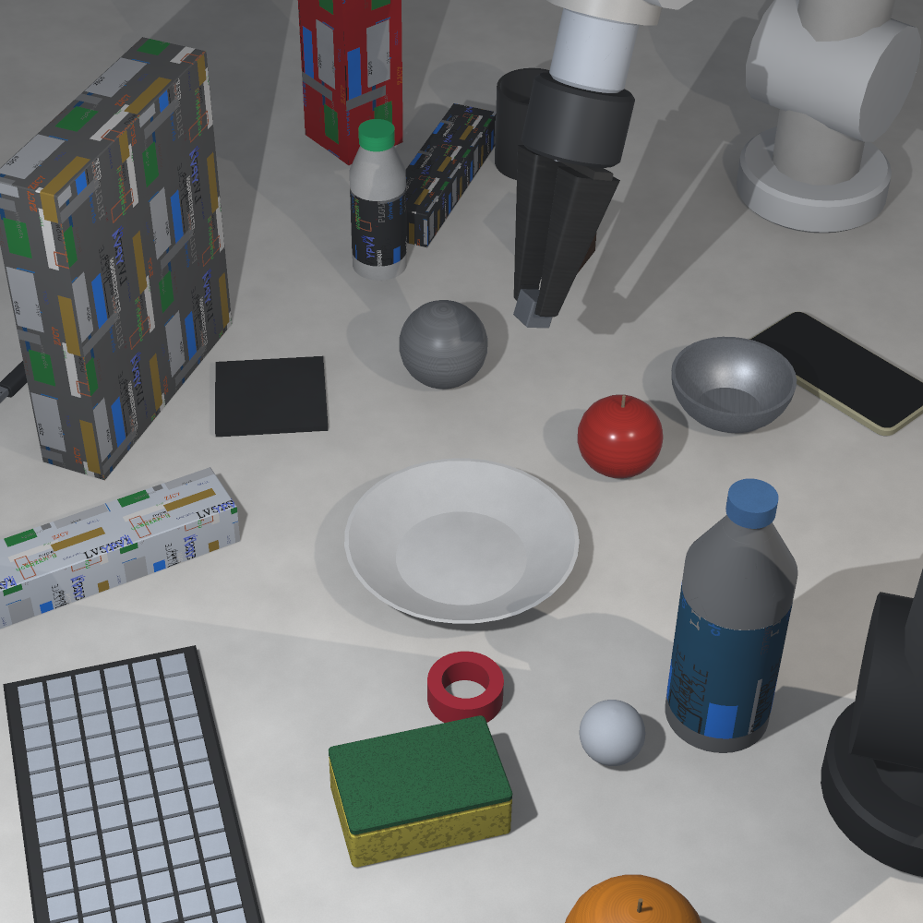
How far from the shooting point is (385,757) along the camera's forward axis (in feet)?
3.643

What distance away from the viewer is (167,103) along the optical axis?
1290mm

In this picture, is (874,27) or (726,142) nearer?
(874,27)

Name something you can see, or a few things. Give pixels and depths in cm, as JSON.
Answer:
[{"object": "cube", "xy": [529, 309], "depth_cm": 130.8}, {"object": "ball", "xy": [612, 732], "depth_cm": 113.0}]

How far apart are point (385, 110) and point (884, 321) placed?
1.664 feet

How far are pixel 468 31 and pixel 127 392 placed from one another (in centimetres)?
71.0

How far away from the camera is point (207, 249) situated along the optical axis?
141.6 cm

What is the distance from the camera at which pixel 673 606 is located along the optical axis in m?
1.264

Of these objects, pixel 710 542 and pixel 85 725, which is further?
pixel 85 725

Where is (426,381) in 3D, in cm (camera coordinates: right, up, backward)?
(-2.8, 6.3, -141.2)

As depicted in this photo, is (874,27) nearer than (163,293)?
No

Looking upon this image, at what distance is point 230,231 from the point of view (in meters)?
1.600

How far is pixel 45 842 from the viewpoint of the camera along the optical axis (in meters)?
1.089

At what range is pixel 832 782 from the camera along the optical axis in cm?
111.6

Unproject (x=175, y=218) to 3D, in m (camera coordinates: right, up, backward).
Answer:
(-0.217, 0.185, -1.350)

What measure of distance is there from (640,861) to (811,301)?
609 mm

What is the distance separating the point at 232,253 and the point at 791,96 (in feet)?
1.674

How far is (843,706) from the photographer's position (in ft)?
3.930
